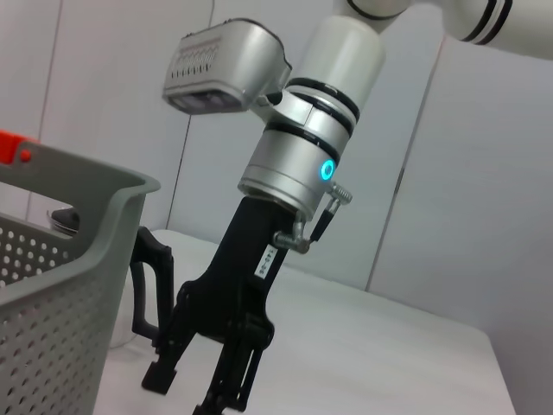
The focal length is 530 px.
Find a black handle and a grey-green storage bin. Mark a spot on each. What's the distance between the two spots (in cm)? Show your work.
Black handle: at (150, 252), depth ≈ 49.1 cm
Grey-green storage bin: at (62, 283), depth ≈ 27.0 cm
Offset in the image plane ≈ 0.7 cm
Depth offset = 49.1 - 27.0 = 22.1 cm
Distance = √(offset in the image plane² + depth offset²) = √(0.7² + 22.1²) = 22.1 cm
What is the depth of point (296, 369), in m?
0.570
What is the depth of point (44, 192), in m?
0.398
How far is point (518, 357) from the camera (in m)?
0.859
